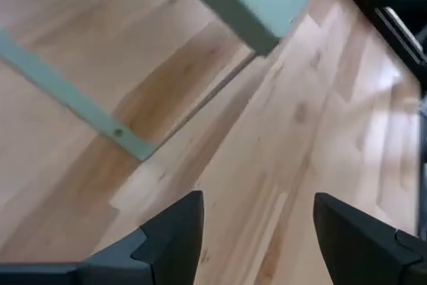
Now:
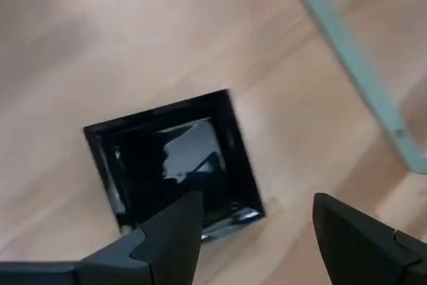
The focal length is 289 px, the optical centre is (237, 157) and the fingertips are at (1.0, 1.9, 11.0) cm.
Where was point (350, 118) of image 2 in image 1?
[56, 125]
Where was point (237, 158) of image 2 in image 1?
out of view
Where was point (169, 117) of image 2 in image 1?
out of view
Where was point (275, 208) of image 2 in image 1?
out of view
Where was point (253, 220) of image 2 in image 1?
out of view
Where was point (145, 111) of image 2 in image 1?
out of view
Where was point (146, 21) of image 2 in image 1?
out of view
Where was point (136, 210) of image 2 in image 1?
out of view
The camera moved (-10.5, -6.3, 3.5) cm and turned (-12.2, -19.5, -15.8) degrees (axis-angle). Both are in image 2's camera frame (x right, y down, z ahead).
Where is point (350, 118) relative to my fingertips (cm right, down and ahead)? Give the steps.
Match in image 1: (56, 125)
Lens distortion: small
Corrected for the turn = (56, 125) rotated by (12.2, 19.5, 15.8) degrees = (187, 36)
Shift in x = 187 - 350 = -163 px
Pixels from centre = 187 - 237 = -50 px
Depth = (focal length * move right - pixels from centre * move ahead) / shift = (289 * (-10.5) - (-50) * 3.5) / (-163) = (-3034.5 - (-175)) / (-163) = -2859.5 / (-163) = 17.5 cm
Right of the camera = (x - centre x) * depth / focal length = (350 - 237) * 17.5 / 289 = 6.8 cm
Down from the camera = (y - centre y) * depth / focal length = (118 - 157) * 17.5 / 289 = -2.4 cm
From the fingertips = (right, down, depth) - fingertips = (6.8, -2.4, 17.5) - (1.0, 1.9, 11.0) = (5.8, -4.3, 6.5) cm
Is that point where the fingertips would close? no
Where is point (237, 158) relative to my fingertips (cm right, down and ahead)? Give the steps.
Match in image 1: out of view, so can't triangulate
Depth ~ 13.8 cm
Right of the camera = (x - centre x) * depth / focal length = (237 - 237) * 13.8 / 289 = 0.0 cm
Down from the camera = (y - centre y) * depth / focal length = (158 - 157) * 13.8 / 289 = 0.0 cm
From the fingertips = (right, down, depth) - fingertips = (0.0, 0.0, 13.8) - (1.0, 1.9, 11.0) = (-1.0, -1.9, 2.8) cm
Is that point where the fingertips would close? no
